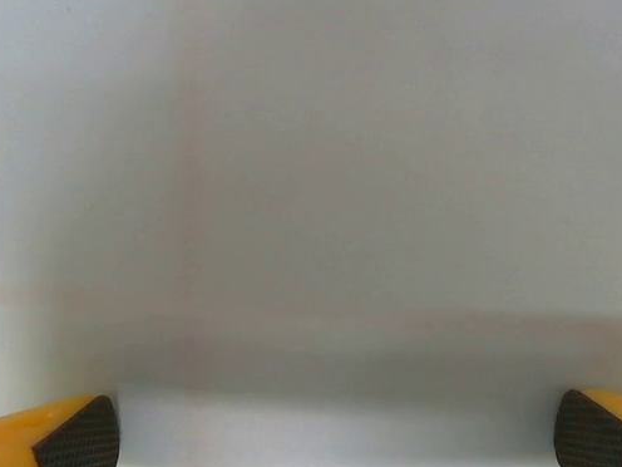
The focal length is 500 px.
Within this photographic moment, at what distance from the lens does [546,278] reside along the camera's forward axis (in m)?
0.087

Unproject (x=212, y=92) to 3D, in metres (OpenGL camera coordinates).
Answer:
(-0.017, 0.024, -0.084)

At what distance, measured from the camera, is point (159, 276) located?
91mm

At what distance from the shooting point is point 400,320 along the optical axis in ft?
0.295

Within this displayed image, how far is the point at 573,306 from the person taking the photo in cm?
8.7

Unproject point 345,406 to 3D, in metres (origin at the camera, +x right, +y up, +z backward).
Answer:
(0.007, -0.033, -0.094)

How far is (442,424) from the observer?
0.094m

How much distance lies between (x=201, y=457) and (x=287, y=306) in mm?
37

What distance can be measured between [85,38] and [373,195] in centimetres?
5.5

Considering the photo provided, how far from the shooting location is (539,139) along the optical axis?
0.082 meters

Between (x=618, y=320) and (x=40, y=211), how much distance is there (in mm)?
106

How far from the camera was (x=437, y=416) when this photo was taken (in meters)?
0.093

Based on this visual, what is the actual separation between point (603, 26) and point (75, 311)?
105 millimetres

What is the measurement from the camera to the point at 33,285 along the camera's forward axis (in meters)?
0.094

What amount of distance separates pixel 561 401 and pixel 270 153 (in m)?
0.070

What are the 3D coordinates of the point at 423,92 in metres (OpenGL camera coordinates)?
(0.019, 0.023, -0.082)

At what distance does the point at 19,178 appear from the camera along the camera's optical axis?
0.294ft

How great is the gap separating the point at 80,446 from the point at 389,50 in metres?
0.083
